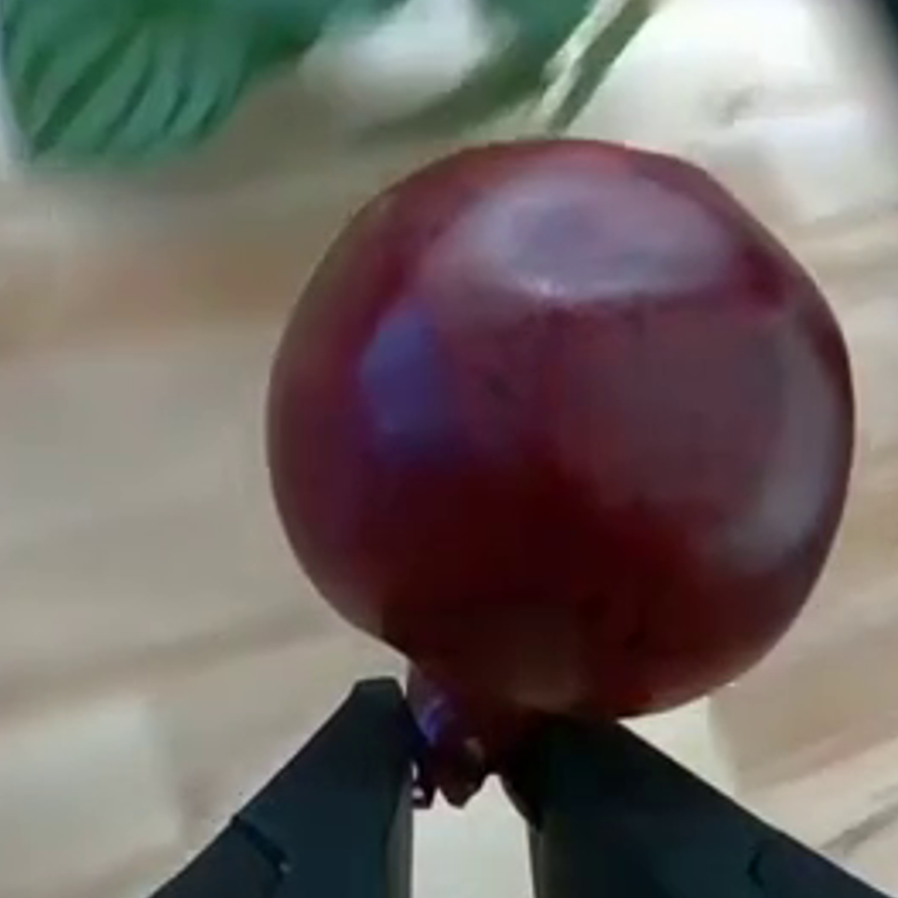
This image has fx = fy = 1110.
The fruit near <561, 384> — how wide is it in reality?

0.043 m

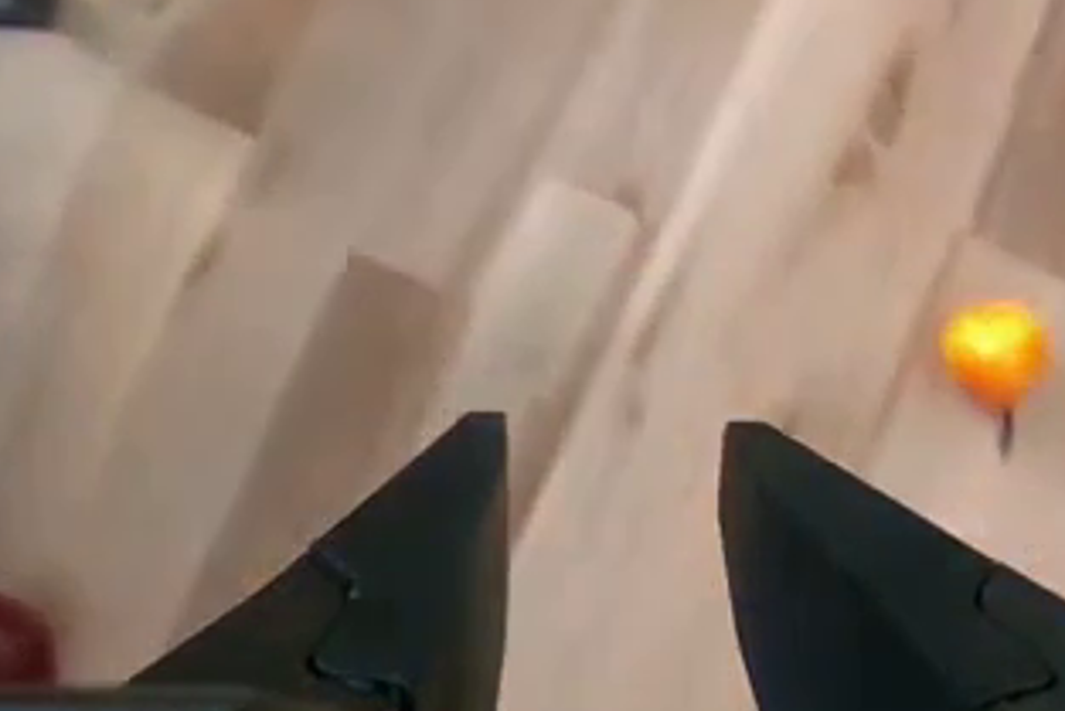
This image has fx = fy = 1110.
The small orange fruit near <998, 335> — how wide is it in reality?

0.031 m

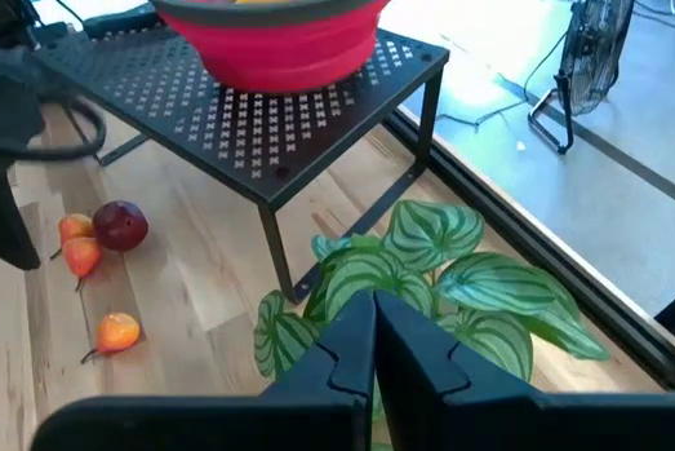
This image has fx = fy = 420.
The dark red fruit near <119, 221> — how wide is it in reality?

0.044 m

